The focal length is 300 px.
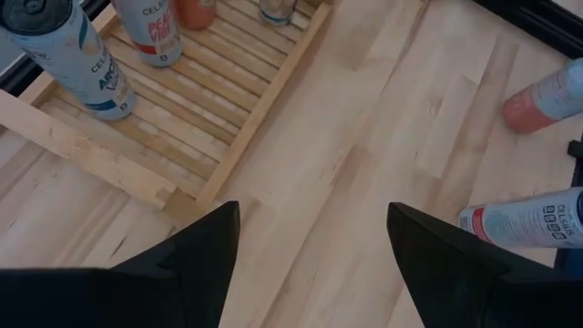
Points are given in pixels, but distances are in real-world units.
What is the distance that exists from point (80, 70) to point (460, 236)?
12.56 inches

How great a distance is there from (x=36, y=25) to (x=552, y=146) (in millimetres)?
675

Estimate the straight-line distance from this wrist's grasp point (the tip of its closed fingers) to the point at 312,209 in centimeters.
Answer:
27.4

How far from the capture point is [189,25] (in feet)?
1.318

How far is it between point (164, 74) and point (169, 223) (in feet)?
0.647

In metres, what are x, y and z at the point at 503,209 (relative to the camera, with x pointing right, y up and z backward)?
(0.246, -0.050, -0.342)

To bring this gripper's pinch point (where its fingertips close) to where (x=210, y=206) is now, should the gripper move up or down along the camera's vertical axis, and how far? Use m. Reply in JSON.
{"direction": "down", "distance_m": 0.029}

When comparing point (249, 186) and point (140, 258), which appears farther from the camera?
point (249, 186)

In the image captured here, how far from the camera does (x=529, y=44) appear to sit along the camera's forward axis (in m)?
0.534

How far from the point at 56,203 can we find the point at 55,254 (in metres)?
0.056

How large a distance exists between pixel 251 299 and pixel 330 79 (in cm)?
31.6

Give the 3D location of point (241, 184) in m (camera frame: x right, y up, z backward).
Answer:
(-0.065, -0.022, -0.373)

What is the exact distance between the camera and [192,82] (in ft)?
1.304

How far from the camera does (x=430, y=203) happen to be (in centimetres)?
41.3

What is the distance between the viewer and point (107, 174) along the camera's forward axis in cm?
19.0

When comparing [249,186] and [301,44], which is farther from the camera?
[301,44]

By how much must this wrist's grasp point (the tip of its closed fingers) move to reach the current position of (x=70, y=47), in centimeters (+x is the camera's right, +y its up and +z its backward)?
(-19.3, 11.7, -12.9)

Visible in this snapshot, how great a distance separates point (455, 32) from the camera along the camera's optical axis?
50.9 centimetres

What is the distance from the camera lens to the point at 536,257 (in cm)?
42.1

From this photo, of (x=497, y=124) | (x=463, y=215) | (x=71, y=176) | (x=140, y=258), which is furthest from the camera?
(x=497, y=124)

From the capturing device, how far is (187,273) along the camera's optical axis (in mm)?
62

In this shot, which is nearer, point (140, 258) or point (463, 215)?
point (140, 258)

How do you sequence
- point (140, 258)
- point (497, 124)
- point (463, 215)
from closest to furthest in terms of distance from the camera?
point (140, 258) < point (463, 215) < point (497, 124)

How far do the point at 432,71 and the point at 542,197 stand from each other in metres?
0.256

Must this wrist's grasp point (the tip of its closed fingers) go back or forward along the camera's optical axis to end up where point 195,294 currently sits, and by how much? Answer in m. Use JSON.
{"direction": "back", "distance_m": 0.043}

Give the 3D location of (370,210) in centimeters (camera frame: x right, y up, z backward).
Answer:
(10.3, -5.8, -39.5)

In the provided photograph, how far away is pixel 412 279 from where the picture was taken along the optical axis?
0.300 ft
